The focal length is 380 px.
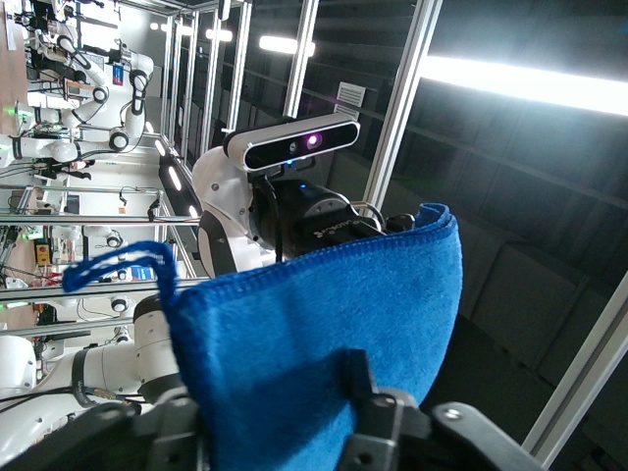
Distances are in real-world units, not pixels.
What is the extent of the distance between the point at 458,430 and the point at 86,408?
755 mm

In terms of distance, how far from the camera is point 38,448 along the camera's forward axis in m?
0.096

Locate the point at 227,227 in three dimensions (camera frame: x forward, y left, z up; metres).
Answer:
(0.318, 0.075, 0.010)

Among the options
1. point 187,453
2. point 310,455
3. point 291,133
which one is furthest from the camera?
point 291,133

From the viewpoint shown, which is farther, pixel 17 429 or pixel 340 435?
pixel 17 429

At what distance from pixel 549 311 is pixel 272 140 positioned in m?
2.480

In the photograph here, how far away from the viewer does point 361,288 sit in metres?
0.138

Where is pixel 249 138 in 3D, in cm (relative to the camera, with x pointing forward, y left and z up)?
(26.6, 4.7, 7.1)

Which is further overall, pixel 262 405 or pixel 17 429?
pixel 17 429

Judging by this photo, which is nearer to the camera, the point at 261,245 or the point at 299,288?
the point at 299,288

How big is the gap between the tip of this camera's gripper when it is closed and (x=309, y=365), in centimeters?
4.4

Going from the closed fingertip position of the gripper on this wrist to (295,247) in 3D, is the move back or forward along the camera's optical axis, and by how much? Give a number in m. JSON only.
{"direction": "forward", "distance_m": 0.101}

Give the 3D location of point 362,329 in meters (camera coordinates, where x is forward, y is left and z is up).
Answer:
(0.140, -0.017, -0.033)

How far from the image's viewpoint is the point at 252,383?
11.3 centimetres

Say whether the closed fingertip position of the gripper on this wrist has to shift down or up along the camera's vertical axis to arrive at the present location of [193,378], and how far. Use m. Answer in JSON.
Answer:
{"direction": "up", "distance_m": 0.025}

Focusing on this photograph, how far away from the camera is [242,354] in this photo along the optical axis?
4.33 inches

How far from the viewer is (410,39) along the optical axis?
894 mm

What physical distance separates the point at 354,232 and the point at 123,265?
0.157 m

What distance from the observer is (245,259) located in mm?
328

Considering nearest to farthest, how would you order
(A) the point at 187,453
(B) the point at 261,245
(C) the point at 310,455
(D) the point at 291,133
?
(A) the point at 187,453
(C) the point at 310,455
(D) the point at 291,133
(B) the point at 261,245

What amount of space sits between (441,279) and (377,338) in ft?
0.133

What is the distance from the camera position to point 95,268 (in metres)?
0.130

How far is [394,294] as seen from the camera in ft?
0.487

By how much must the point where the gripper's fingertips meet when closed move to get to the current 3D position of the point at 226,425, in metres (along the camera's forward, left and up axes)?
(-0.056, 0.016, 0.009)

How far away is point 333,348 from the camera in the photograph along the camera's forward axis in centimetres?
13.2

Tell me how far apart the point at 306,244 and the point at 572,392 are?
1.735 feet

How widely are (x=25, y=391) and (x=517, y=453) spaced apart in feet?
2.623
